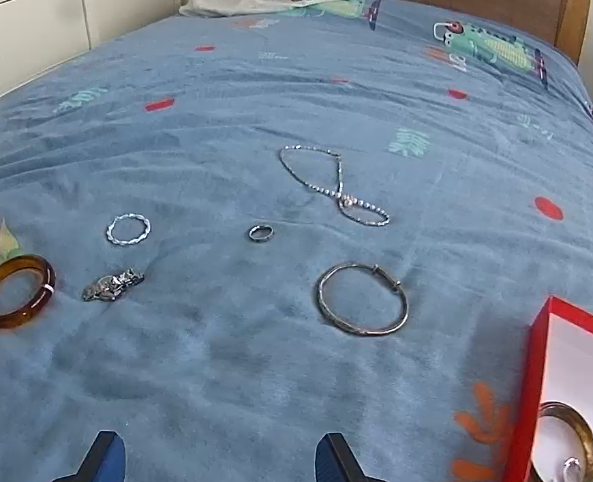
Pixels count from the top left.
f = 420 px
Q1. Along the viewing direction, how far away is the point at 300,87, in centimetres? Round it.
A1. 65 cm

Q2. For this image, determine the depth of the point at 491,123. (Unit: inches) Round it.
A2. 27 in

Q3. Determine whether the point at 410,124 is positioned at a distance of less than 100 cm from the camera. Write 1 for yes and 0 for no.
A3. 1

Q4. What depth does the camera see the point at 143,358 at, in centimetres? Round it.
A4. 26 cm

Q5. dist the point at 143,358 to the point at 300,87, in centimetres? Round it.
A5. 52 cm

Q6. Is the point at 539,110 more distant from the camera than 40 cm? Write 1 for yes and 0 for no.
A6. 1

